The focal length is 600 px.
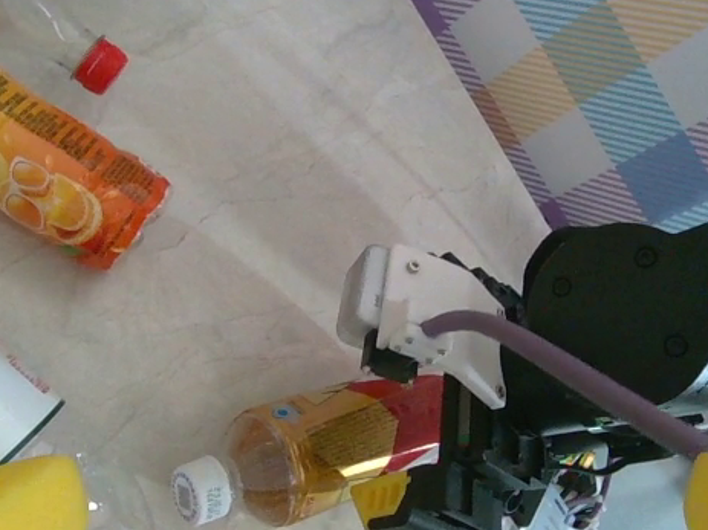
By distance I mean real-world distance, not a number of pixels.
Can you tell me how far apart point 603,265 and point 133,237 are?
0.22 meters

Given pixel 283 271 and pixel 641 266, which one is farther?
pixel 283 271

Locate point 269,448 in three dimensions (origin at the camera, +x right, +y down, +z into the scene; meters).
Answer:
(-0.043, 0.095, 0.314)

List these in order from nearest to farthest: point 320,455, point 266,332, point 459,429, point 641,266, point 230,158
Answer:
1. point 641,266
2. point 459,429
3. point 320,455
4. point 266,332
5. point 230,158

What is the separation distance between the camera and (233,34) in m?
0.48

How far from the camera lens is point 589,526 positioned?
54.0 centimetres

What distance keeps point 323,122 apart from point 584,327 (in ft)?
1.24

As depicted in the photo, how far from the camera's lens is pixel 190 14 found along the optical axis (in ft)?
1.52

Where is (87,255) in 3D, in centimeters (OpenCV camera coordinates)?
(-13.4, -0.5, 30.9)

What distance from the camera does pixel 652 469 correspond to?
661 millimetres

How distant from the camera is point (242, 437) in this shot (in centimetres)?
33.1

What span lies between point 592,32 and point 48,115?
606 mm

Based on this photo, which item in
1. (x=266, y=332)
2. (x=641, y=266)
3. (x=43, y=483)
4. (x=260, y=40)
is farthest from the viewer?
(x=260, y=40)

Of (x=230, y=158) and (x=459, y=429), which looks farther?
(x=230, y=158)

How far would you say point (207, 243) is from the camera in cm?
39.6

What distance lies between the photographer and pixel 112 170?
0.987 feet

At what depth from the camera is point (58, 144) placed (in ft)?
0.95

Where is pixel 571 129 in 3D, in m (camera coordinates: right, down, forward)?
(0.271, -0.170, 0.736)

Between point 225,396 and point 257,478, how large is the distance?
0.06 m

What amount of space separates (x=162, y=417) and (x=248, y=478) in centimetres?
5.8

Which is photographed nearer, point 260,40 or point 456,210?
point 260,40

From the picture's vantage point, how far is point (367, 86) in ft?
1.90

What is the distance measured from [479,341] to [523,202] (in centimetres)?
47.9
